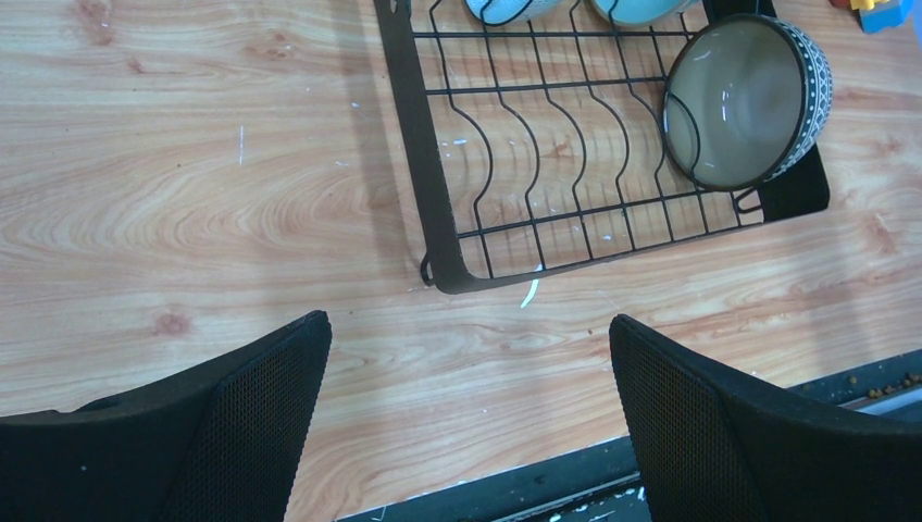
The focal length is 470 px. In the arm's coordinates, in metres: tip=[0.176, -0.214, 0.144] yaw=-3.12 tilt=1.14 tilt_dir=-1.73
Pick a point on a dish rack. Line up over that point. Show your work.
Dish rack: pixel (551, 189)
Going straight down, the gripper lands at: (385, 346)
Gap right in the picture ≈ 0.108 m
Gap up in the picture ≈ 0.112 m
Picture right, in the arm's axes = (cos(yaw), sin(yaw)) = (cos(-3.12), sin(-3.12)) = (-1.000, -0.022)
Picture up, in the arm's axes = (-sin(yaw), cos(yaw)) = (0.022, -1.000)
Move = gap right · picture right + gap up · picture up = 0.108 · (-1.000, -0.022) + 0.112 · (0.022, -1.000) = (-0.106, -0.114) m
New position = tip + move = (0.176, -0.214) + (-0.106, -0.114) = (0.070, -0.328) m
Length of the move = √((-0.106)² + (-0.114)²) = 0.156 m
Lined up before moving (within 0.02 m)? 0.156 ≥ 0.02, so no
